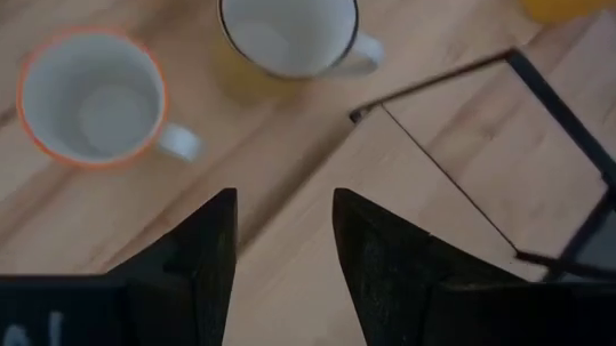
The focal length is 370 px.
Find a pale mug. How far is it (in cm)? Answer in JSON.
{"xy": [272, 49], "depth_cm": 35.9}
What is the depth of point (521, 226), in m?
0.41
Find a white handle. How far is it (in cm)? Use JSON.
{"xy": [178, 141], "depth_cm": 23.9}
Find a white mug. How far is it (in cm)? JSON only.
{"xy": [108, 72], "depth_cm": 27.1}
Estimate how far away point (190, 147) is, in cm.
24.3
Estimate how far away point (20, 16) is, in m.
0.31
